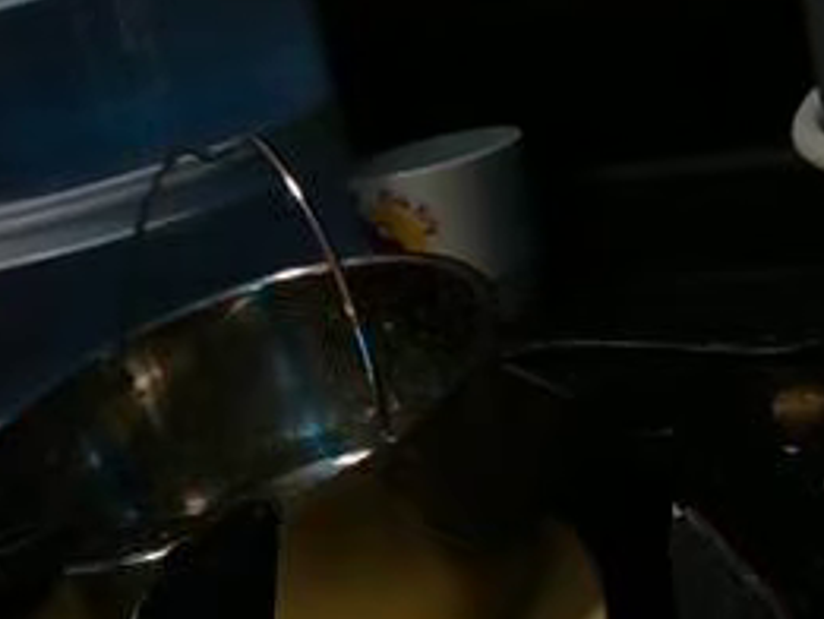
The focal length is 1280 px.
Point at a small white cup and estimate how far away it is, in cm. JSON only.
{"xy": [449, 197], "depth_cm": 56.3}
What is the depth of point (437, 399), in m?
0.283
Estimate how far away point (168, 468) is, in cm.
38.6
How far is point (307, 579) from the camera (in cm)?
27.6
